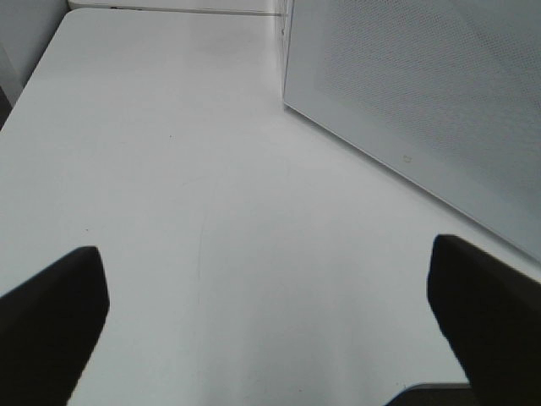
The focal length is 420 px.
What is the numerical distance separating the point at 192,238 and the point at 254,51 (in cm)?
33.3

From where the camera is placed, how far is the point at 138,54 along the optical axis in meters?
0.601

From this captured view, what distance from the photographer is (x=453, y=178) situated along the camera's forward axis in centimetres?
41.8

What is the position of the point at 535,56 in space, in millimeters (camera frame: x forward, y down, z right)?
(300, -91, 190)

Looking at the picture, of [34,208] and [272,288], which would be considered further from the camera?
[34,208]

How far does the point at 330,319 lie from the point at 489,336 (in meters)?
0.283

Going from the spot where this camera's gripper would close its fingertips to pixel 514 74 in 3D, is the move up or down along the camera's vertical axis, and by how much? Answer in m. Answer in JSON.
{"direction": "up", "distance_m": 0.114}

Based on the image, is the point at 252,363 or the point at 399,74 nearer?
the point at 252,363

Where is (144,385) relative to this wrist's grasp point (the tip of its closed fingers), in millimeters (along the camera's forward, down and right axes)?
(206, 124, -97)

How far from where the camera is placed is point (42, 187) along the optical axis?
0.442 meters

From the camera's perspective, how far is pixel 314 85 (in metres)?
0.460

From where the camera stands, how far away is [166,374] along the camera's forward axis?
0.332 metres

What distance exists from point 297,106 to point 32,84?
0.345 meters

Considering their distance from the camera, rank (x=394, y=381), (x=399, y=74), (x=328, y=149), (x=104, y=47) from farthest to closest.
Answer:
1. (x=104, y=47)
2. (x=328, y=149)
3. (x=399, y=74)
4. (x=394, y=381)

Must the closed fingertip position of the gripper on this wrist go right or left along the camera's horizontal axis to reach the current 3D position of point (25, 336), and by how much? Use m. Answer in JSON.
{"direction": "left", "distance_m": 0.047}

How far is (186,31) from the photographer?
0.647 meters

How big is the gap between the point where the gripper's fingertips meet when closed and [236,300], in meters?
0.265

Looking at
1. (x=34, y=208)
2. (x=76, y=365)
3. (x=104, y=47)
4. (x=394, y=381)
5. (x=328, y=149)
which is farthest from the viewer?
(x=104, y=47)

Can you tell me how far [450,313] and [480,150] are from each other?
1.007 ft

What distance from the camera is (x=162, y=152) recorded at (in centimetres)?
48.3

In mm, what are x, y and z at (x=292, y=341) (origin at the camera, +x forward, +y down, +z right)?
(354, 132, 20)

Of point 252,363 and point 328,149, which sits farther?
point 328,149

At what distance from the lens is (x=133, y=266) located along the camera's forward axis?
390 mm

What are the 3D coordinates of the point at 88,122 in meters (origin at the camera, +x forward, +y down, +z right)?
(0.508, -0.075, -0.218)

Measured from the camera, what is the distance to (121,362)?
1.102 feet

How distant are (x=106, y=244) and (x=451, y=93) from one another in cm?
34.2
